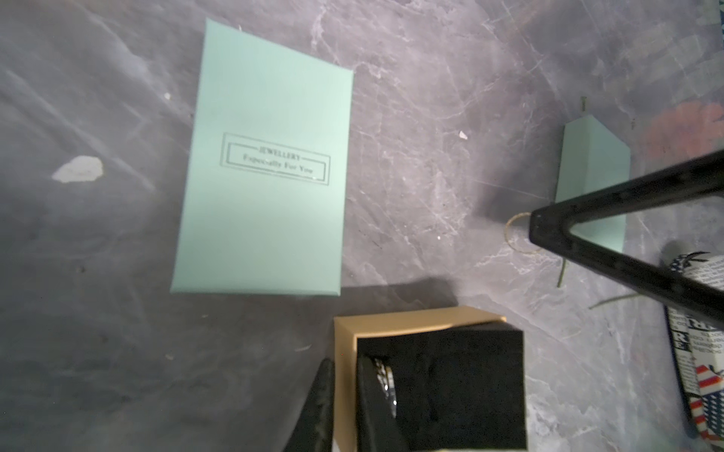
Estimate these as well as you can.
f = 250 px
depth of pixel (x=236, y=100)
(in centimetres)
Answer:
7.9 cm.
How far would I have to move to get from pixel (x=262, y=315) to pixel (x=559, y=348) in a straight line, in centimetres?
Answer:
19.1 cm.
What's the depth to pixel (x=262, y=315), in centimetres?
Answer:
10.4 cm.
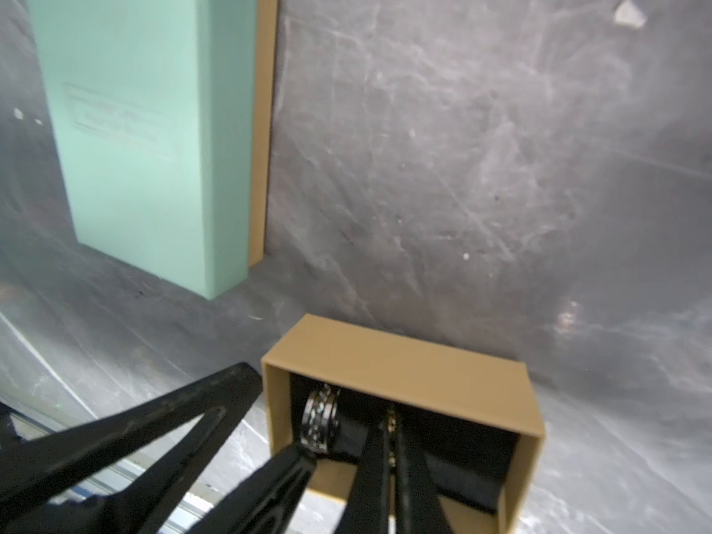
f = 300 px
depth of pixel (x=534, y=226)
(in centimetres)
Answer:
7.7 cm.
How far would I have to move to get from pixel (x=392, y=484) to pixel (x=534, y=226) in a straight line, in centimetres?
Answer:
8.2 cm.
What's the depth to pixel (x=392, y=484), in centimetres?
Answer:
9.2 cm.
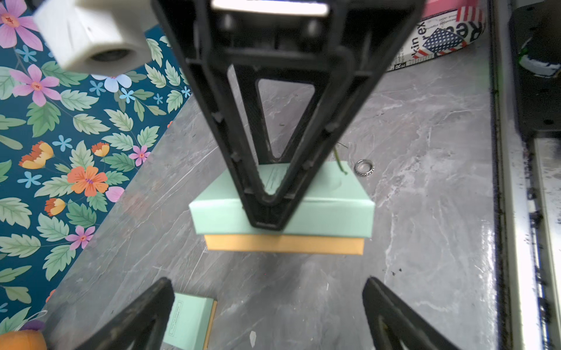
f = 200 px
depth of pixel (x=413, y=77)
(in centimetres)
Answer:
30.3 cm.
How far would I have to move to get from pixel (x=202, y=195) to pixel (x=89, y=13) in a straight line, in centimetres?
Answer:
7.5 cm.
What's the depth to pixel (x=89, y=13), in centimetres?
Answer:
7.0 cm.
